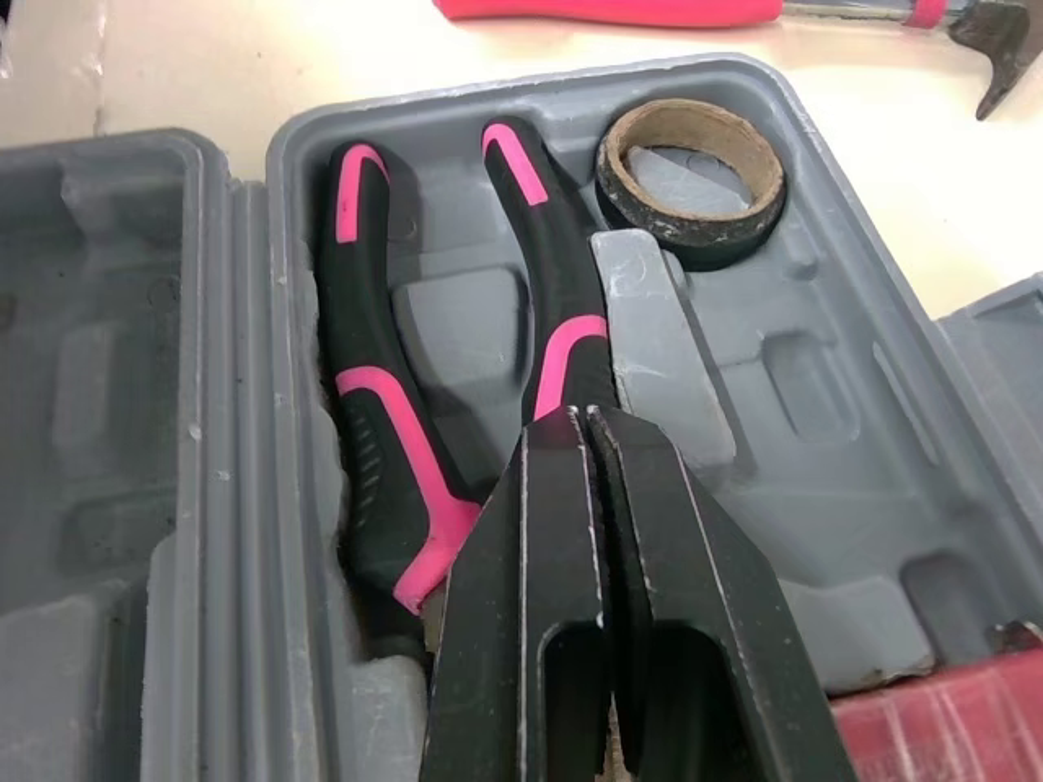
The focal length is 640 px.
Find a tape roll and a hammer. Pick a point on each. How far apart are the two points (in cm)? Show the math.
Tape roll: pixel (708, 243), depth ≈ 13.4 cm
Hammer: pixel (998, 28), depth ≈ 18.1 cm
Offset in the image plane ≈ 12.1 cm
Depth offset = 18.1 - 13.4 = 4.7 cm
Distance = √(offset in the image plane² + depth offset²) = √(12.1² + 4.7²) = 13.0 cm
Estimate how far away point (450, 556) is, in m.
0.100
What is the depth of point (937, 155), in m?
0.170
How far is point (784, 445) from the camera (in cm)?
12.3
